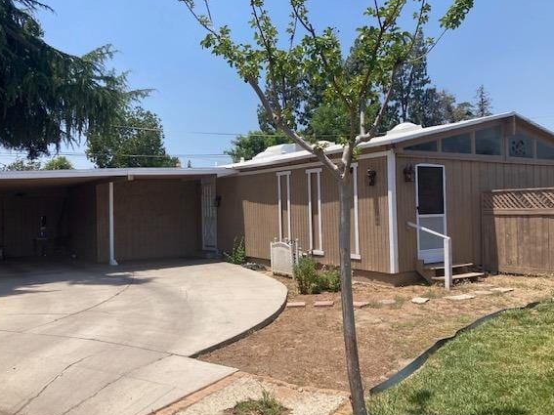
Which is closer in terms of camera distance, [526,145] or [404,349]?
[404,349]

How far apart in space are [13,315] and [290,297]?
4.54 meters

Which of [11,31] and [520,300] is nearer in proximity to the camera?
[520,300]

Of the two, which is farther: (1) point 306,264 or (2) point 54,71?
(2) point 54,71

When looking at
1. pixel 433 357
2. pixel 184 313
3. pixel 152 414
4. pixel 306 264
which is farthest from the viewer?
pixel 306 264

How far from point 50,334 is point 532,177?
1131 cm

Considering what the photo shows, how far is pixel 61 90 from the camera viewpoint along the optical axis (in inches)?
619

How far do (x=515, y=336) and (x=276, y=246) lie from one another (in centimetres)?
671

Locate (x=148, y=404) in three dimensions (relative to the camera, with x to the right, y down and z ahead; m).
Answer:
(-1.08, 1.65, 4.35)

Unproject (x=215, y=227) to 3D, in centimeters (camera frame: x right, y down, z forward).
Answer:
(-192, 61, 1623)

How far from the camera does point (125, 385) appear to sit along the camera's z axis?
4860 millimetres

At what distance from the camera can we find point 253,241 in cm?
1434

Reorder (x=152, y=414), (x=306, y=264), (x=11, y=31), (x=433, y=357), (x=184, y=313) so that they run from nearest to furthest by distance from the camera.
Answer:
(x=152, y=414) → (x=433, y=357) → (x=184, y=313) → (x=306, y=264) → (x=11, y=31)

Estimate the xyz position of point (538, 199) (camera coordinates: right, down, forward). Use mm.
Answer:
(5148, -155, 10262)

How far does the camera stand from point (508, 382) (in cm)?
443

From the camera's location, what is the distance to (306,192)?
40.1 ft

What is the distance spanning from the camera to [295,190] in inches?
496

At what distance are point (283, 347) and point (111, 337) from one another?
2204mm

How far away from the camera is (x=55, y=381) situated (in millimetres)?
5073

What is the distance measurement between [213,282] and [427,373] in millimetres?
6714

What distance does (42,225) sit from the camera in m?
19.5

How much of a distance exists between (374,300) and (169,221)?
9.28 metres

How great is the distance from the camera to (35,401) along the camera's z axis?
4.66 m
